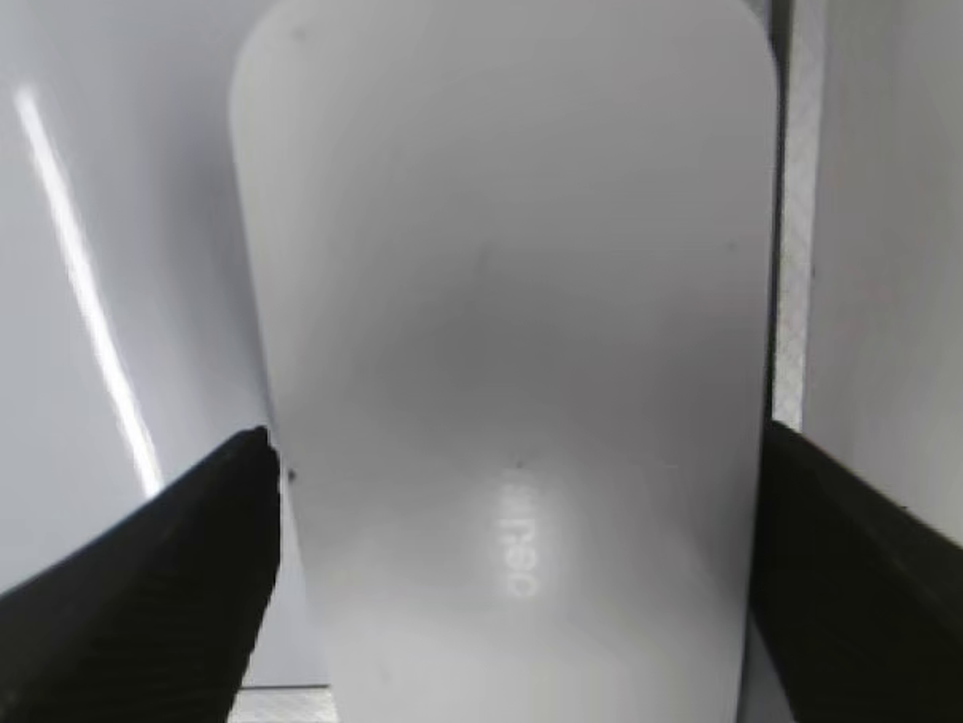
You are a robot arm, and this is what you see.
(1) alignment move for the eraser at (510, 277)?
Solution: right: 0.0 centimetres and up: 3.9 centimetres
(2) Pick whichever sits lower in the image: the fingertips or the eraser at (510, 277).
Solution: the fingertips
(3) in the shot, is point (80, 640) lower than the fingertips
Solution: yes
